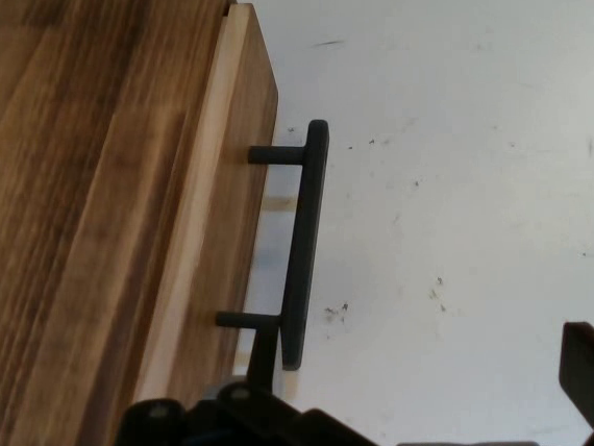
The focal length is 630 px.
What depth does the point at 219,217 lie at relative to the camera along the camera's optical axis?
1.300 ft

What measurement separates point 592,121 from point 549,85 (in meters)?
0.047

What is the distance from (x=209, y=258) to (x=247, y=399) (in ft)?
0.845

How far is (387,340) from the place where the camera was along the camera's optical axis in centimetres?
43.8

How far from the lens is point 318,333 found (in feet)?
1.473

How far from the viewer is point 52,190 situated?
0.378 metres

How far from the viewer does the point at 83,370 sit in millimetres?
318

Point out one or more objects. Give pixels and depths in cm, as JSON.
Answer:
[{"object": "handle", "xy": [304, 245], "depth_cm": 41.1}]

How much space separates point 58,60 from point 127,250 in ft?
0.535

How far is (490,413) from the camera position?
401 millimetres

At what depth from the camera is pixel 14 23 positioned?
1.505 ft

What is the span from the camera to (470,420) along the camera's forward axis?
40.1 centimetres

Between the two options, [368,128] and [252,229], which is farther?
[368,128]

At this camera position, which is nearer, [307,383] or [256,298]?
[307,383]

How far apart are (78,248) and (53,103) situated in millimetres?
114

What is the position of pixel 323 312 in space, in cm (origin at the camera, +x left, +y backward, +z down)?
(-1.9, -45.7, 6.5)

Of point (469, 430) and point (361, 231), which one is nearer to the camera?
point (469, 430)

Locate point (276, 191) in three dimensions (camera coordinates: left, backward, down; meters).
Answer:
(0.017, -0.518, -0.026)
